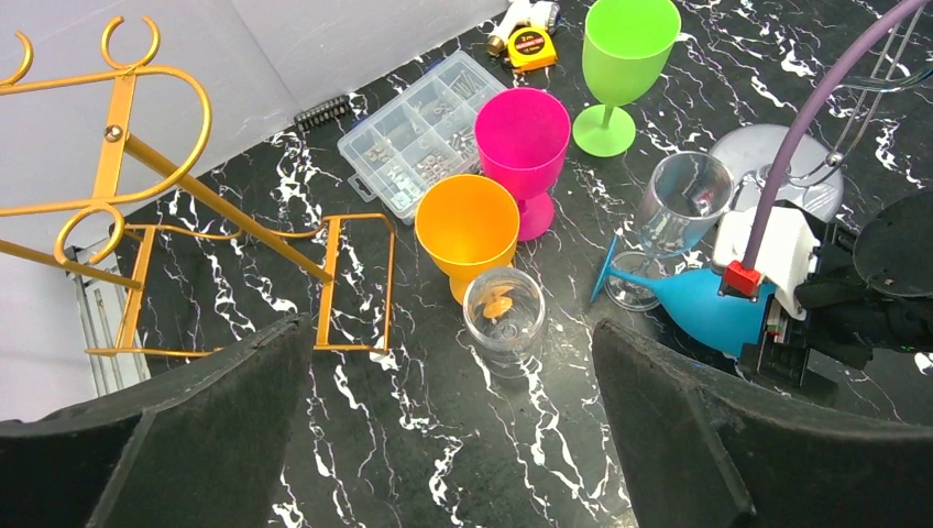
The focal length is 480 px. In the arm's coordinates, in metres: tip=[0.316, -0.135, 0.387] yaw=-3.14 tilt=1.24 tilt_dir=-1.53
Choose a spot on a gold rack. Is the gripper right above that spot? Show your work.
Gold rack: at (121, 143)
Where the gripper would land: (496, 409)
Error right in the image ≈ -0.180 m
Error up in the image ≈ 0.111 m
Image right, in the arm's axes = (cos(yaw), sin(yaw)) = (cos(-3.14), sin(-3.14)) = (-1.000, -0.002)
Image up, in the arm's axes = (-sin(yaw), cos(yaw)) = (0.002, -1.000)
Move = error right * image right + error up * image up = -0.180 * (-1.000, -0.002) + 0.111 * (0.002, -1.000) = (0.180, -0.111) m
Target = tip + move = (0.316, -0.135) + (0.180, -0.111) = (0.496, -0.246) m
Length of the move = sqrt(0.180^2 + (-0.111)^2) = 0.211 m
Lined up (within 0.02 m)? 0.211 >= 0.02, so no
